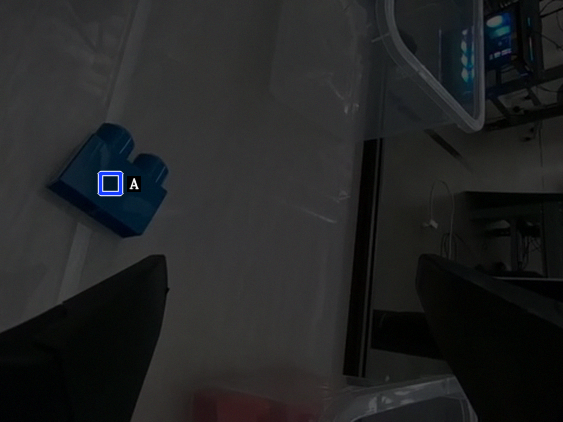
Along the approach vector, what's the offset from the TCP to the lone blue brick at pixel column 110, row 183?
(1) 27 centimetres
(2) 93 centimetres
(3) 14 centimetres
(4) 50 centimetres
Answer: 3
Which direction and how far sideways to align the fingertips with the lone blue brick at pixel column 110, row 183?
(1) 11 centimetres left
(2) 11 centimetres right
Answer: 1
